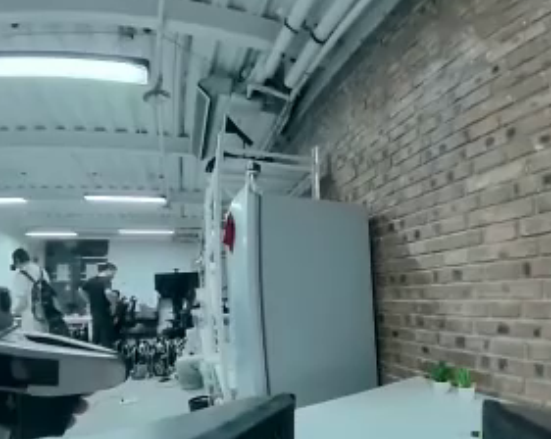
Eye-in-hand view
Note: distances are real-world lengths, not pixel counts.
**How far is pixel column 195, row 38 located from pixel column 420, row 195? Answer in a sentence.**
It comes to 2.0 m.

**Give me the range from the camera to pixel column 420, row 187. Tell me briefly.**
Around 1.0 m.

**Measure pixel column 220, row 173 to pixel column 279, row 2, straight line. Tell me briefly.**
About 1.2 m apart.

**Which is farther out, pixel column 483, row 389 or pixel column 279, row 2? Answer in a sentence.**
My answer is pixel column 279, row 2.

